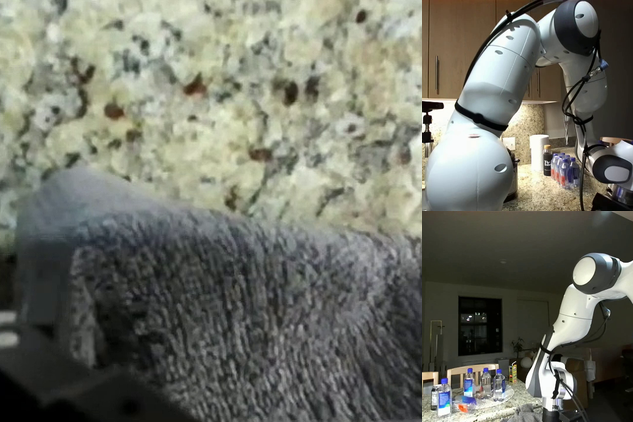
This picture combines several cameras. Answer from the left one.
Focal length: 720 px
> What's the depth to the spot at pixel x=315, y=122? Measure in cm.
20.5
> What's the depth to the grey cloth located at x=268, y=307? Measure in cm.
18.3
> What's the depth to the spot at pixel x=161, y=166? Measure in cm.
19.3
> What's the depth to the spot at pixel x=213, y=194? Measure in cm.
20.1
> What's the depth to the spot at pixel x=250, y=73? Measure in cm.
19.3
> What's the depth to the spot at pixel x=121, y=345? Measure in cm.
17.1
